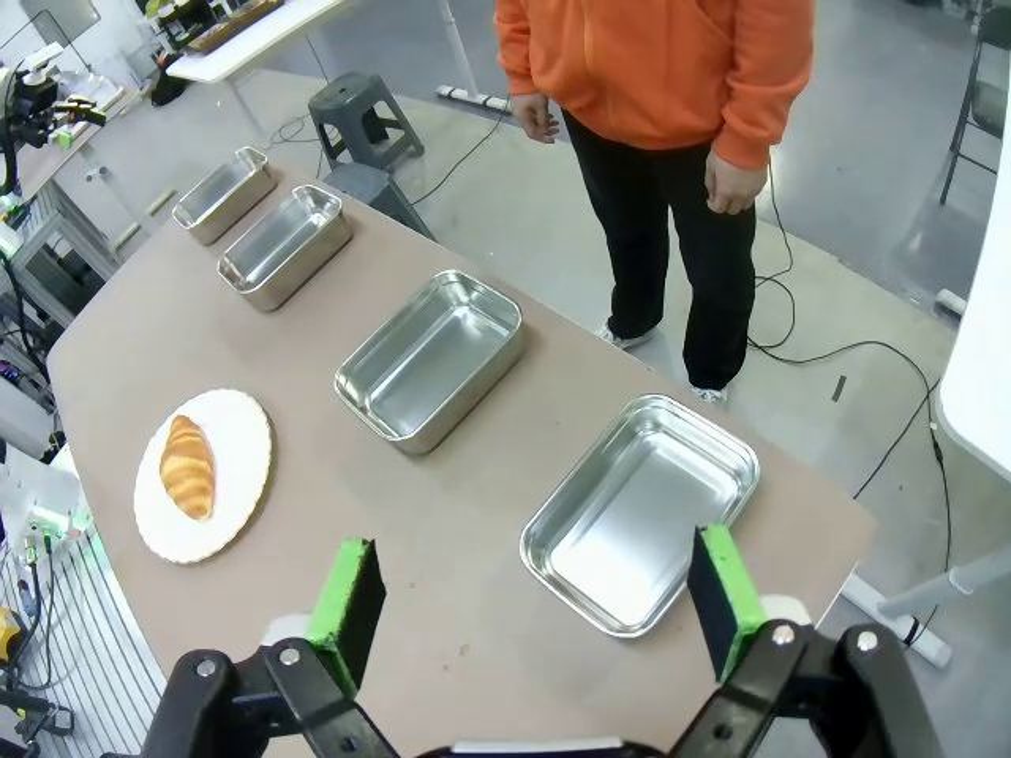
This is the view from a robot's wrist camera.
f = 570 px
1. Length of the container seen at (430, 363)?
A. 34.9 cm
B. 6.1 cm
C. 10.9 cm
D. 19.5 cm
D.
